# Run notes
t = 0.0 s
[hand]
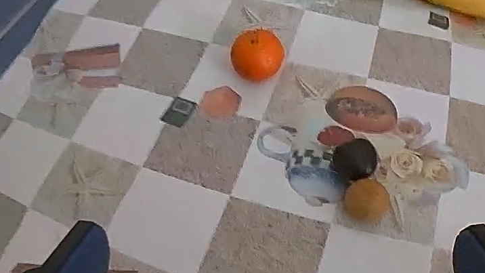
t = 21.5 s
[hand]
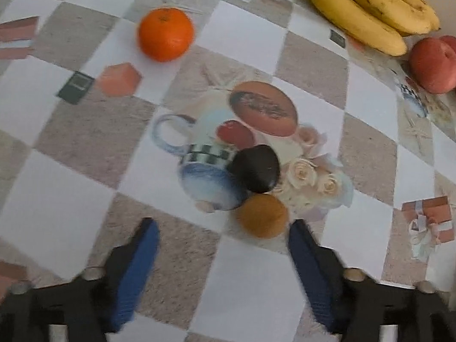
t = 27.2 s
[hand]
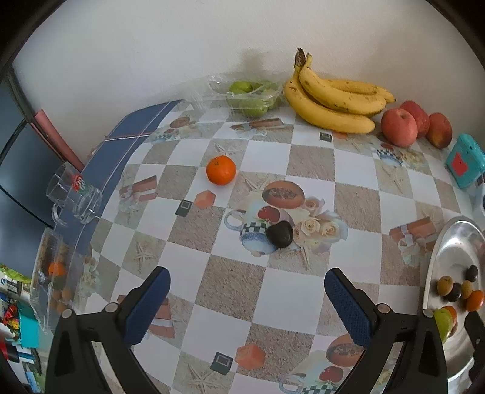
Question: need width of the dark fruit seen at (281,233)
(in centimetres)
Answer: The real-world width of the dark fruit seen at (281,233) is close to 2.7 cm.

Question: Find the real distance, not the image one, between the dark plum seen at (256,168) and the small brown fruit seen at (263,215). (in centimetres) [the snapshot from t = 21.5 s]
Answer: The distance of the dark plum seen at (256,168) from the small brown fruit seen at (263,215) is about 2.6 cm.

